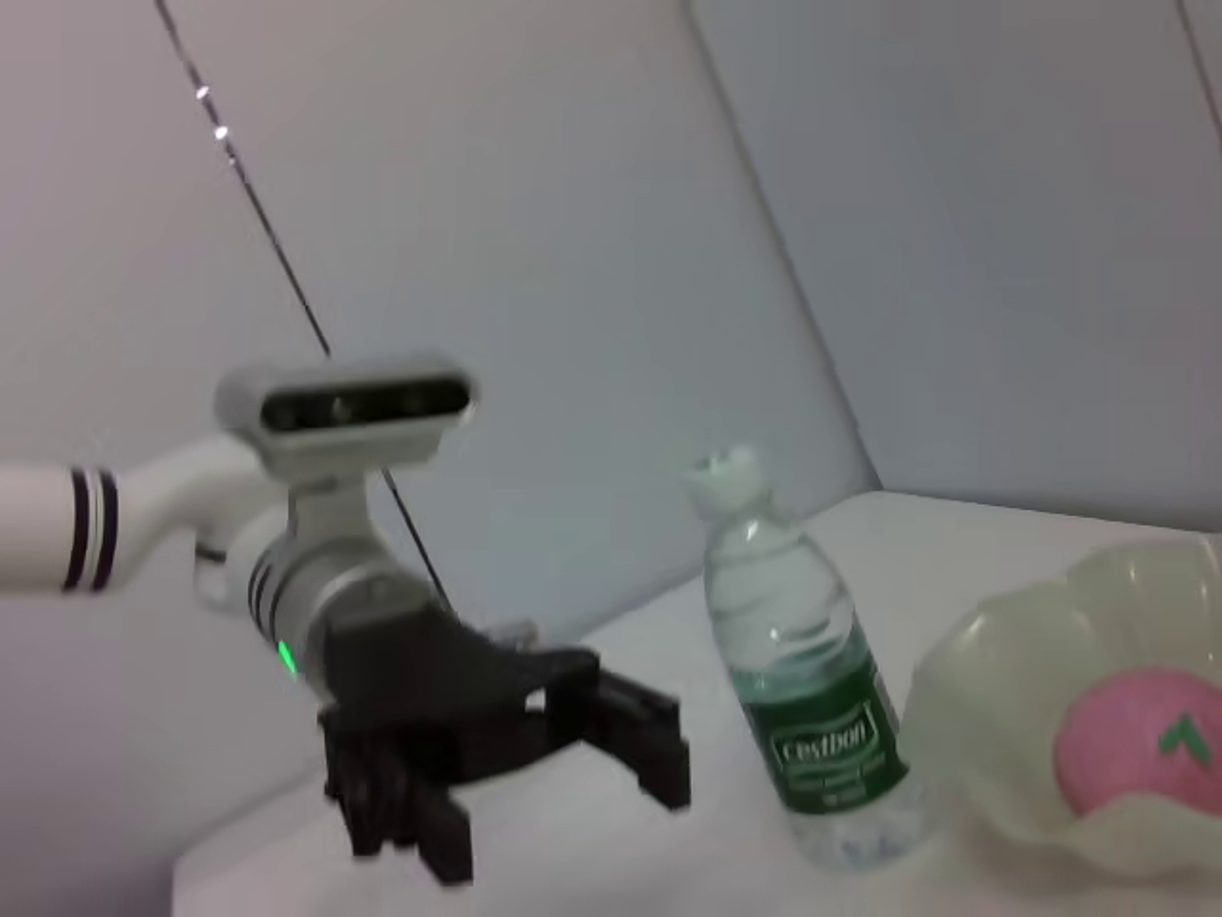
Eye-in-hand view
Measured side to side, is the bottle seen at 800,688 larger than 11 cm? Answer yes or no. No
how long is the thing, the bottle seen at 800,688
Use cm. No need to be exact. About 18 cm
